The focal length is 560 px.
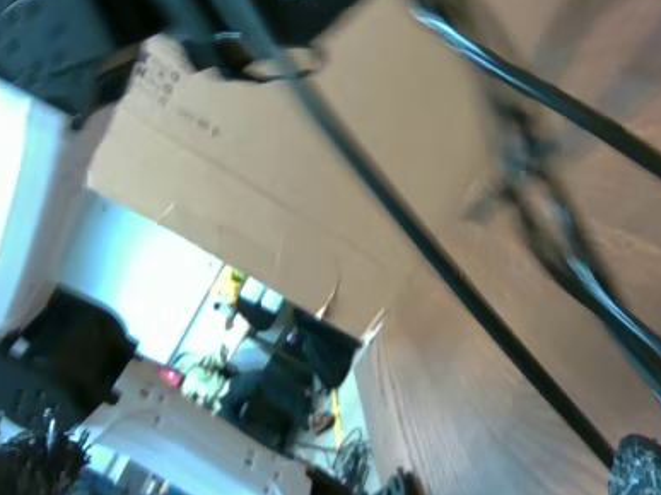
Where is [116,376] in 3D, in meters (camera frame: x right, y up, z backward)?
(-0.166, -0.101, -0.434)

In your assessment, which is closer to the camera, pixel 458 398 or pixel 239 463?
pixel 239 463

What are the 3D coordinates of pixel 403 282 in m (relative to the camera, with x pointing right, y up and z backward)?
(0.141, -0.067, -1.058)

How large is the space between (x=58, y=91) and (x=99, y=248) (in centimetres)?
365.3

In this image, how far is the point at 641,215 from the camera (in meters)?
0.532

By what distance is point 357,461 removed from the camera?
0.837 meters

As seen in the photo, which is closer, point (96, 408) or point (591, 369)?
point (96, 408)

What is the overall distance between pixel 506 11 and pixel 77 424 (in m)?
0.916

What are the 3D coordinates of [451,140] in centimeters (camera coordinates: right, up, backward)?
(22.2, 19.5, -101.1)

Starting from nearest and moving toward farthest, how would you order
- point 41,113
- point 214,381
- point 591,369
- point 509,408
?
point 41,113, point 591,369, point 509,408, point 214,381

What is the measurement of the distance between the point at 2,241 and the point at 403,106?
29.93 inches

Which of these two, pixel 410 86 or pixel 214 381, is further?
pixel 214 381

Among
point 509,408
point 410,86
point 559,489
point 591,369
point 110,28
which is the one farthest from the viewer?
point 410,86

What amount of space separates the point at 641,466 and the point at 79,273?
401.2 centimetres

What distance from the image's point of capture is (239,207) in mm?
1003

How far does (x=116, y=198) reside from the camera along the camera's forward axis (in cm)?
98.6

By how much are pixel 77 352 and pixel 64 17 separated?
0.242 m

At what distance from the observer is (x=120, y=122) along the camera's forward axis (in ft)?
3.141

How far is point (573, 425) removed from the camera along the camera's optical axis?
458mm

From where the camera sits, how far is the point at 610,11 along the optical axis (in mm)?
851

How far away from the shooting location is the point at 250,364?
3.620 metres

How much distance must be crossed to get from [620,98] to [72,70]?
0.641 m

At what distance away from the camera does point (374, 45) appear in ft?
3.157
